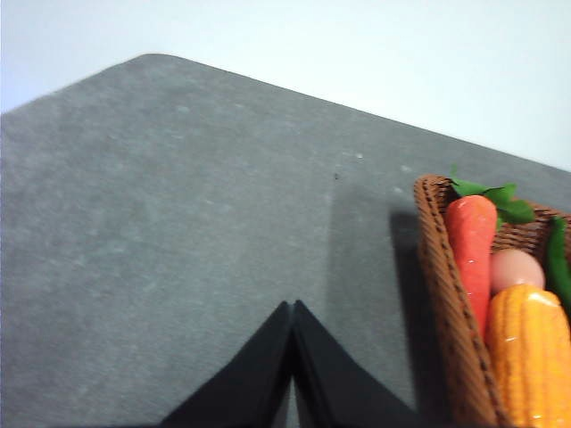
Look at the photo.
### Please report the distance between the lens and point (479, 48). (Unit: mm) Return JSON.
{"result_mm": 649}

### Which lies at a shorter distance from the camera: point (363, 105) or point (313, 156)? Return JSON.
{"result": "point (313, 156)"}

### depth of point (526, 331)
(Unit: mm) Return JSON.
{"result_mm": 244}

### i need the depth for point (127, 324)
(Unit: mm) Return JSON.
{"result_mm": 245}

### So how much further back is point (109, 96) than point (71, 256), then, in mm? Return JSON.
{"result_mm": 226}

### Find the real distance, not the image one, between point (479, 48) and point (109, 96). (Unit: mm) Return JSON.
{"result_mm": 557}

